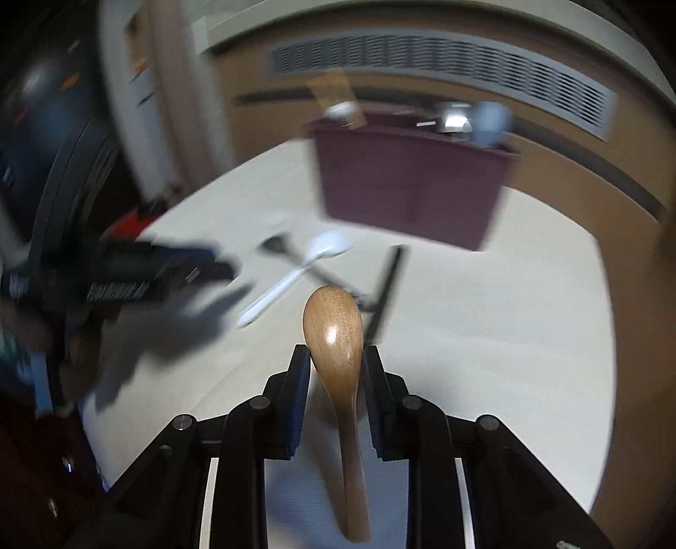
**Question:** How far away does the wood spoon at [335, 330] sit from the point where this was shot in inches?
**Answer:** 4.8 inches

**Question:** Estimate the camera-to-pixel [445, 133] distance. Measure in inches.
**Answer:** 8.4 inches

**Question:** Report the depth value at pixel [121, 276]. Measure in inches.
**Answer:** 3.7 inches

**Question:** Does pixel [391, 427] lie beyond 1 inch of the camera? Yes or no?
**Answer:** yes

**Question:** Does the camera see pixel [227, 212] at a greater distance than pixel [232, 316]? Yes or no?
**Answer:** yes

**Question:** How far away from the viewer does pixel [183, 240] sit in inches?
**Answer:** 10.9 inches

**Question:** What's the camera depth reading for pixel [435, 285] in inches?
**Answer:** 8.1 inches

